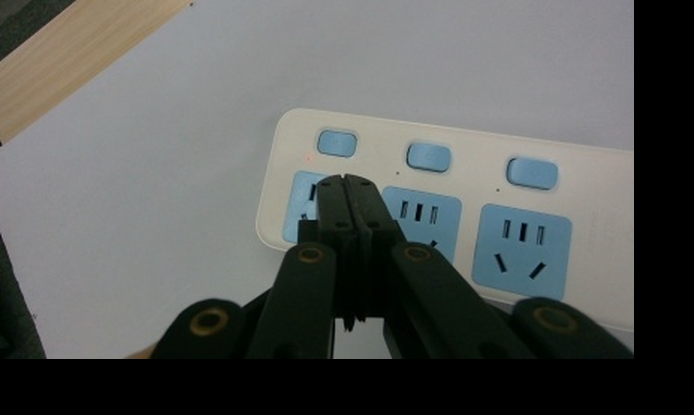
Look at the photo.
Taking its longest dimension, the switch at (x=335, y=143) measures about 0.7 in.
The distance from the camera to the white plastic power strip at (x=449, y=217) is 5.5 in.
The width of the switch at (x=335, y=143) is 0.5 in.
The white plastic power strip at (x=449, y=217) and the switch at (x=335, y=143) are 2.4 in apart.
